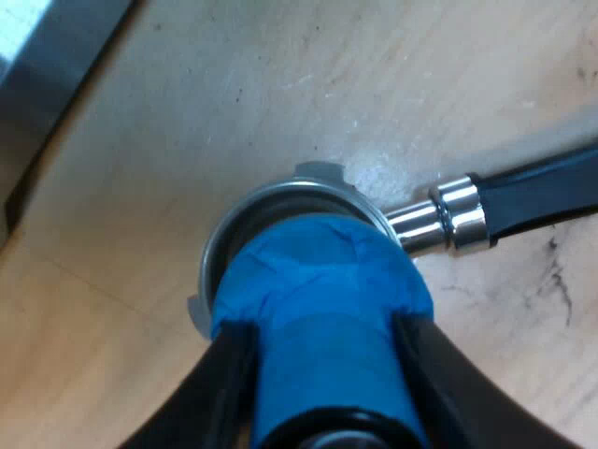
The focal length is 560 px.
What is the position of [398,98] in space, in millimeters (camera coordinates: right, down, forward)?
(32, -49, 199)

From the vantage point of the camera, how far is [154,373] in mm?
200

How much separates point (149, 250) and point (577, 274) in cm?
15.3

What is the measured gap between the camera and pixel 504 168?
20.2 cm

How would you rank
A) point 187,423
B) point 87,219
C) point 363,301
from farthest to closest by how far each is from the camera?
point 87,219, point 363,301, point 187,423

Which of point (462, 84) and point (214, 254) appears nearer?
point (214, 254)

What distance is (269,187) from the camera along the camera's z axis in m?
0.158

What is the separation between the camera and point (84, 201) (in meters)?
0.196

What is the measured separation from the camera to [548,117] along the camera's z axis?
202 millimetres

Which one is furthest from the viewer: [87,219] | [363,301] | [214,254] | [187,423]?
[87,219]

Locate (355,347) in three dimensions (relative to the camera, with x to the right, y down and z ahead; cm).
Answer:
(0.8, 1.7, 9.0)

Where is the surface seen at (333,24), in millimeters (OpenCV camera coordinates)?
(9, -74, 197)

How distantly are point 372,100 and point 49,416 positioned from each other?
0.157 m

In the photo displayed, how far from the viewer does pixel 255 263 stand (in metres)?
0.121

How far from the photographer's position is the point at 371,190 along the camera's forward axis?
0.200 m

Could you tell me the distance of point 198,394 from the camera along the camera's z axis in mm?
87

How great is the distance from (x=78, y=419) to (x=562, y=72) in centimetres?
20.9

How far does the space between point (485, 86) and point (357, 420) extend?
0.514 ft

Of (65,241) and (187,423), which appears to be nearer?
(187,423)

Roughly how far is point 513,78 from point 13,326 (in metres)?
0.194

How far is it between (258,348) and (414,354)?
0.028m

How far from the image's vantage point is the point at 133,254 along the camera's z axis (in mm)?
197
